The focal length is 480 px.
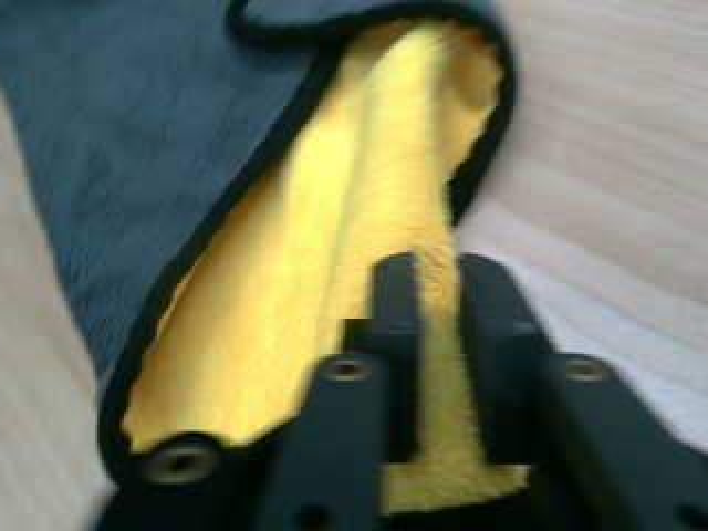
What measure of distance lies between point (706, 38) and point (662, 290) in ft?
0.301

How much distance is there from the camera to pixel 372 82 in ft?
0.524

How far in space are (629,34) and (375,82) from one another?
0.290 ft

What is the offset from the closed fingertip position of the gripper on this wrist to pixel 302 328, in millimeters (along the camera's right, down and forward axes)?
(-32, 10, 16)

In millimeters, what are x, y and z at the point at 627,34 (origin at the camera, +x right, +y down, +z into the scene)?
(93, -79, 155)

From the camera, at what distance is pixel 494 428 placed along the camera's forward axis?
76mm

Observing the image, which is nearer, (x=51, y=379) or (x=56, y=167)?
(x=51, y=379)

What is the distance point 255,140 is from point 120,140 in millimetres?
66

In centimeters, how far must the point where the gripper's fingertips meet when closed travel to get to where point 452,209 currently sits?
4.0

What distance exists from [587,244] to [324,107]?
107mm

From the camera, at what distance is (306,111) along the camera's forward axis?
0.180 meters

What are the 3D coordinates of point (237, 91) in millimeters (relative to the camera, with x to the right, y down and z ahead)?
(-47, -71, 200)

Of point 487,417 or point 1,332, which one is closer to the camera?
point 487,417

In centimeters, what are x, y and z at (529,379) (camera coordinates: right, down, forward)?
(2.8, 1.8, 7.4)

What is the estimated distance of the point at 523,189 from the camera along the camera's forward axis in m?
0.141

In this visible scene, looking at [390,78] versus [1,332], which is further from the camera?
[1,332]

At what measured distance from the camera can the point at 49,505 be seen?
5.65 inches

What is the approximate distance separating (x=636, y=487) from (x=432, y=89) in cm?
12.3

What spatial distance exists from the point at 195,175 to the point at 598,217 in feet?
0.463

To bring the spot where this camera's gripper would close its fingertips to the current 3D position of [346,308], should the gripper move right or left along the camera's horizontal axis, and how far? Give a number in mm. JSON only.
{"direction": "left", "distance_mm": 21}

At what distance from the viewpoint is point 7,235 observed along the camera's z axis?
20.5 centimetres

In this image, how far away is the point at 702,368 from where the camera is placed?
4.13 inches

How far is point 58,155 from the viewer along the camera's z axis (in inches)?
8.54

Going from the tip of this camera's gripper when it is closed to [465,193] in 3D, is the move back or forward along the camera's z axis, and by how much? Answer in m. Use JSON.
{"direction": "forward", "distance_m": 0.032}

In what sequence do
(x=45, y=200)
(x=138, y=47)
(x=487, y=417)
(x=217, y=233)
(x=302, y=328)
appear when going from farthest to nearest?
(x=138, y=47), (x=45, y=200), (x=217, y=233), (x=302, y=328), (x=487, y=417)

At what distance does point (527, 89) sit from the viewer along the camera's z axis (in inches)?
6.19

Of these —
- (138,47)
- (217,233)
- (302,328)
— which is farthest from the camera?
(138,47)
